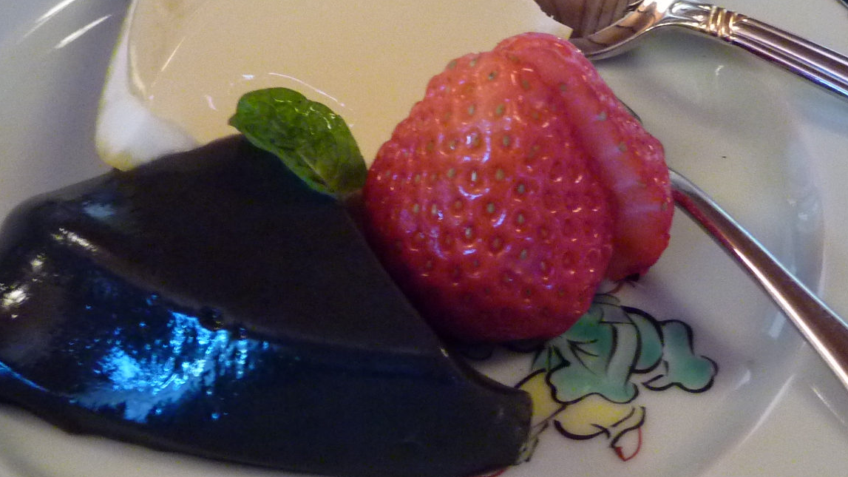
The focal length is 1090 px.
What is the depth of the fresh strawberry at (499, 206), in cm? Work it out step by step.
Endpoints: (399, 285), (624, 105)
Physical size ~ 4.2 cm
Apparent size = sqrt((624 - 399)**2 + (285 - 105)**2) = 288 px
Depth = focal length * physical size / apparent size = 1090 * 4.2 / 288 = 15.9 cm
